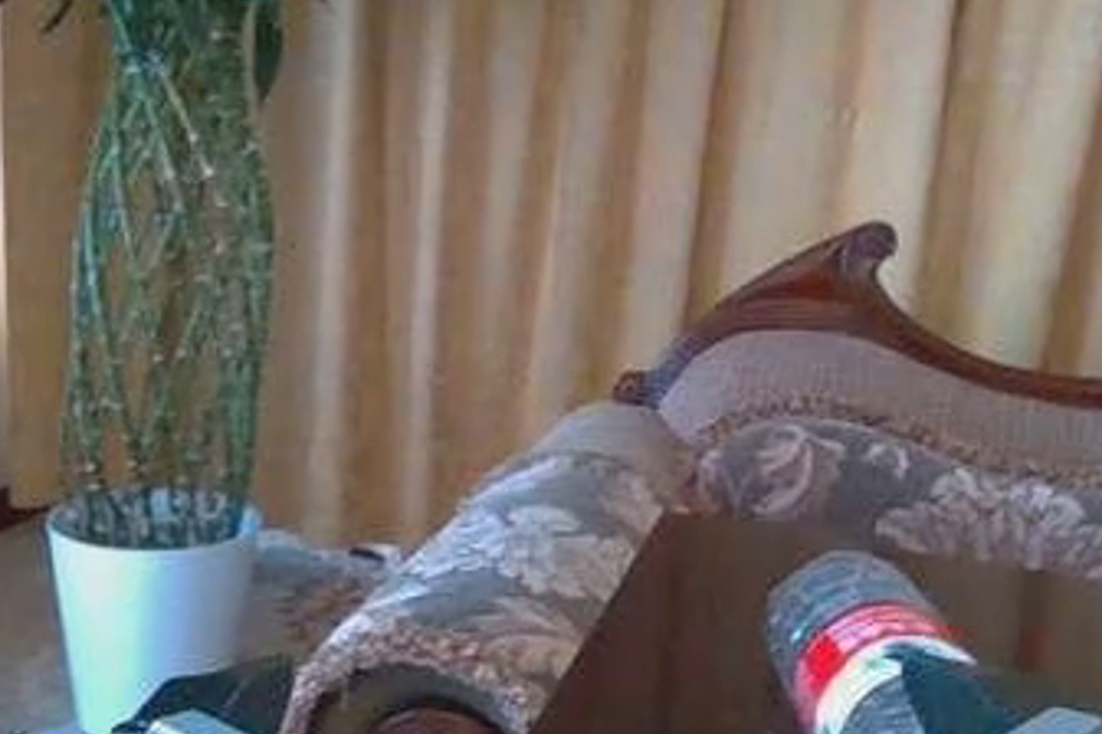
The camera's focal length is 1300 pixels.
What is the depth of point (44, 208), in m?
2.746
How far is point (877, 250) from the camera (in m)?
1.836
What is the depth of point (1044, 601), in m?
0.668
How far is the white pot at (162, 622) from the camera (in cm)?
196.1
